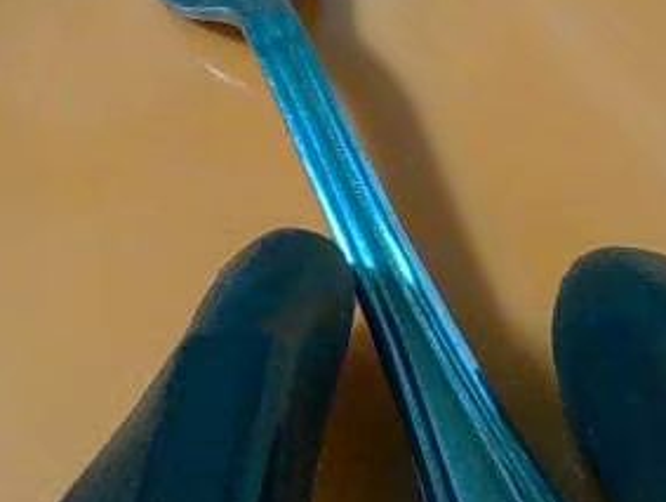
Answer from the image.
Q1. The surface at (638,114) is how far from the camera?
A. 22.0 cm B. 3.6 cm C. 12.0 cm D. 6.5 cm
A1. C. 12.0 cm

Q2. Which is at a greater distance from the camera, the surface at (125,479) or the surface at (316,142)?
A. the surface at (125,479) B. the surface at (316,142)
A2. B. the surface at (316,142)

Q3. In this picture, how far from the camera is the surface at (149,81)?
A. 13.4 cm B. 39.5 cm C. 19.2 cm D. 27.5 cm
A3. A. 13.4 cm

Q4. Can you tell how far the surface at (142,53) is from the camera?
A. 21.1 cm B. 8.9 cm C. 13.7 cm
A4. C. 13.7 cm

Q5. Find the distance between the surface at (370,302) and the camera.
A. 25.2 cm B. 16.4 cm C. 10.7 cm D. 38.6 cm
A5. C. 10.7 cm

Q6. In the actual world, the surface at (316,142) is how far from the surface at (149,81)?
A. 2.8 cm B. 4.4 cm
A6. A. 2.8 cm

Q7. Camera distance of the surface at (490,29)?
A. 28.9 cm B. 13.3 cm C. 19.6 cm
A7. B. 13.3 cm

